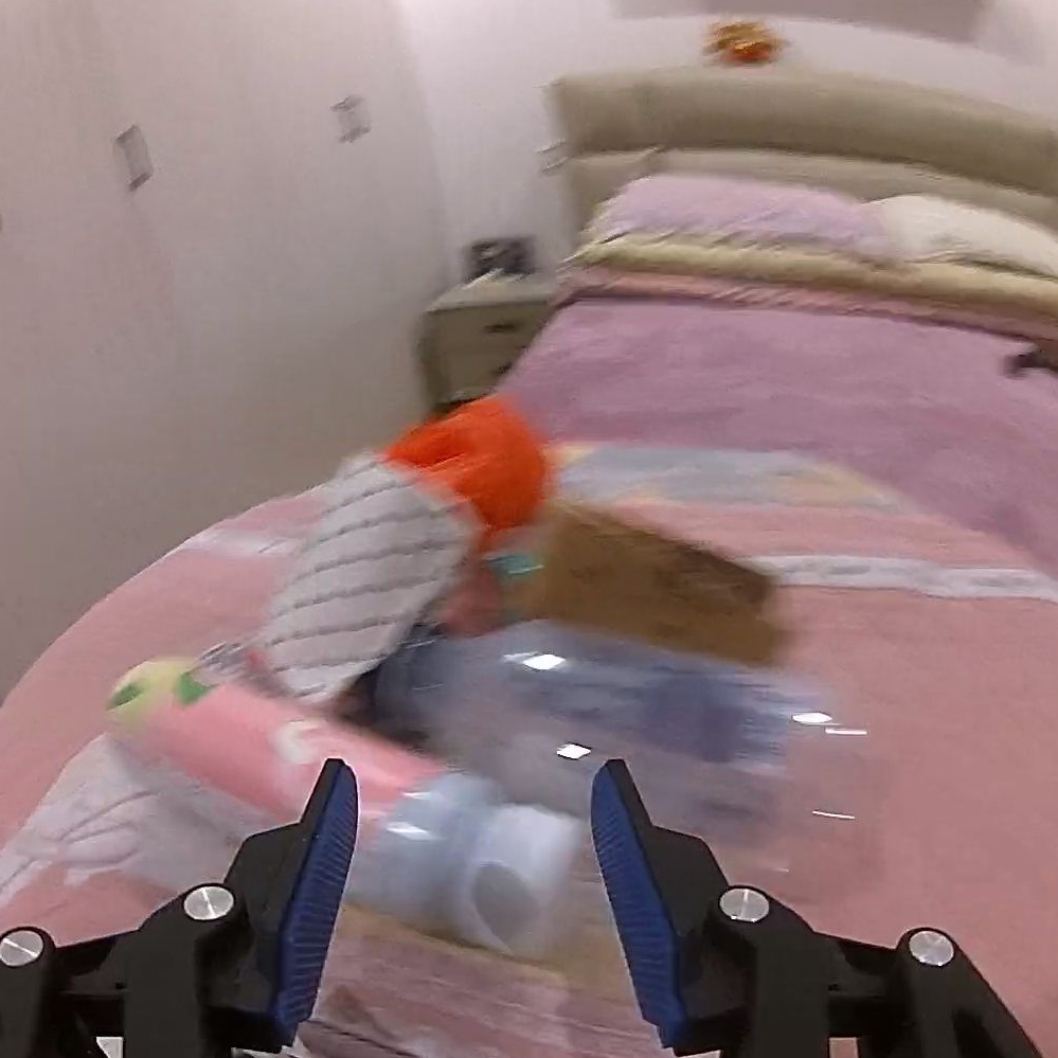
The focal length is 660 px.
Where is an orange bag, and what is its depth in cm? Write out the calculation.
Position in the image: (483, 449)
Edges: (439, 420), (524, 524)
Size in pixels = sqrt((524 - 439)^2 + (524 - 420)^2) = 134 px
True size ≈ 5.8 cm
Distance = focal length * true size / size in pixels = 660 * 5.8 / 134 = 28.6 cm
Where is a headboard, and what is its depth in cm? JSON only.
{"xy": [872, 138], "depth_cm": 119.4}
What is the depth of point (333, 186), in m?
1.412
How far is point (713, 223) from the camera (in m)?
1.193
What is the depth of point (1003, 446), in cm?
64.8
